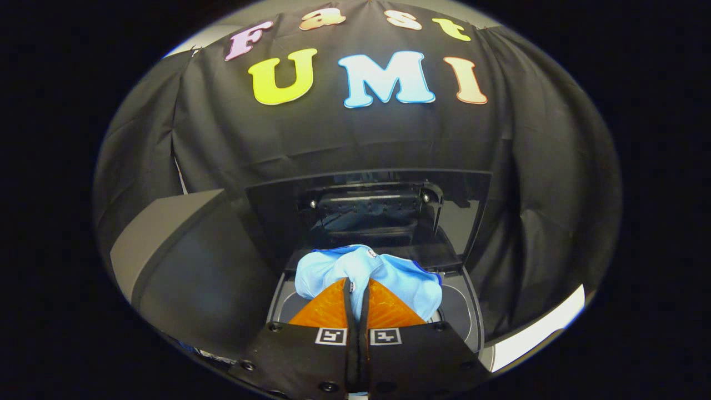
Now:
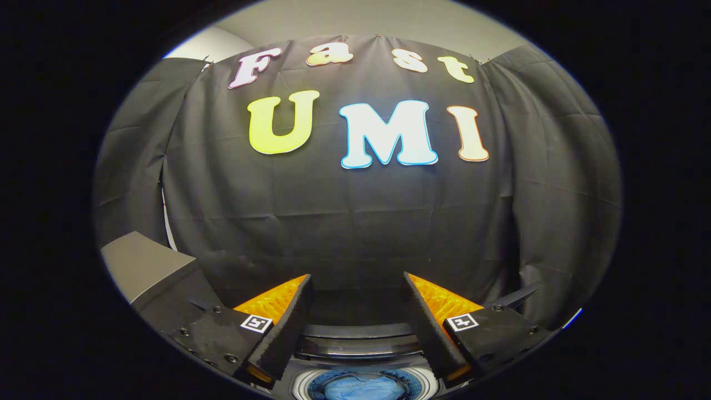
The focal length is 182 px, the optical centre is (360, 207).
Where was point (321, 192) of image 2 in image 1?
[328, 131]
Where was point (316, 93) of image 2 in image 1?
[314, 50]
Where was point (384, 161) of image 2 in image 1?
[384, 100]
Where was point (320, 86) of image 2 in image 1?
[316, 45]
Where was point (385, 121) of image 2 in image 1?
[383, 67]
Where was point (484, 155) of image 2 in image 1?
[482, 99]
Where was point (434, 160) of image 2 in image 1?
[432, 99]
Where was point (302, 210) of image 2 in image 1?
[312, 149]
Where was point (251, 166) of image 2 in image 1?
[258, 119]
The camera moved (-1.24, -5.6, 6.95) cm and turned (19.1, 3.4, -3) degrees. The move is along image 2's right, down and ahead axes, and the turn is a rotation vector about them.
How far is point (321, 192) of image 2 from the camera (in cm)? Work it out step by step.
In image 1: (328, 131)
Lens distortion: too large to triangulate
Depth ≈ 64.2 cm
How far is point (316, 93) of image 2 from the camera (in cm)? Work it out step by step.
In image 1: (314, 50)
Lens distortion: too large to triangulate
Depth ≈ 59.4 cm
